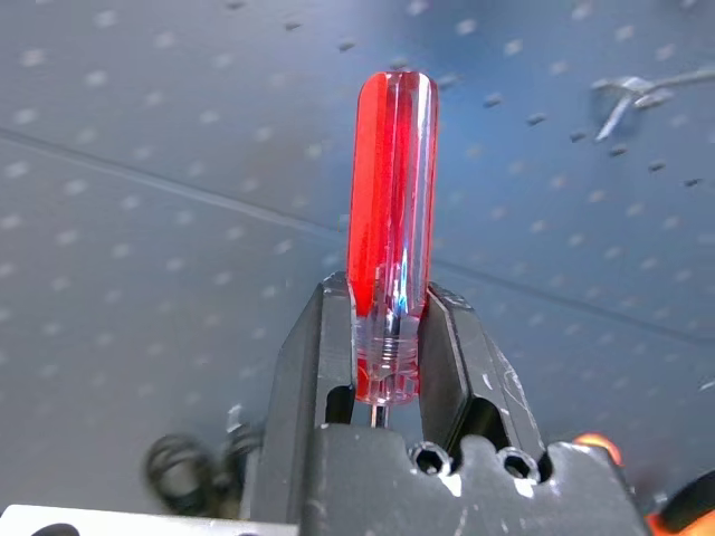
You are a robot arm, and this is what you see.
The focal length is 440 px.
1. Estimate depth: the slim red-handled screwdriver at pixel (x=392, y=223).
roughly 11.4 cm
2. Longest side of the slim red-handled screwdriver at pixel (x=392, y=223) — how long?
roughly 8.8 cm
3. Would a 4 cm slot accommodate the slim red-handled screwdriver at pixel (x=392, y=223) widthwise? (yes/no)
yes
